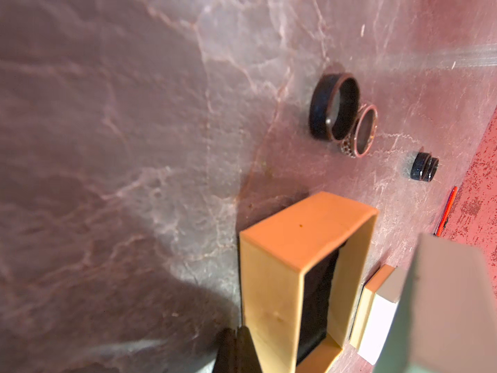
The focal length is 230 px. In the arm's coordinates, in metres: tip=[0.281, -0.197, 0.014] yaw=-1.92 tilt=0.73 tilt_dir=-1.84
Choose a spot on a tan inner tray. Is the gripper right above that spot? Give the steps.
Tan inner tray: pixel (270, 288)
Where the gripper would land: (232, 335)
Error right in the image ≈ 0.004 m
Error up in the image ≈ 0.031 m
Image right, in the arm's axes = (cos(yaw), sin(yaw)) = (cos(-1.92), sin(-1.92)) = (-0.342, -0.940)
Image up, in the arm's axes = (-sin(yaw), cos(yaw)) = (0.940, -0.342)
Move = error right × image right + error up × image up = 0.004 × (-0.342, -0.940) + 0.031 × (0.940, -0.342) = (0.028, -0.014) m
New position = tip + move = (0.281, -0.197) + (0.028, -0.014) = (0.309, -0.211) m
Distance to move = √(0.028² + (-0.014)²) = 0.031 m
Lined up (within 0.02 m)? 0.031 ≥ 0.02, so no
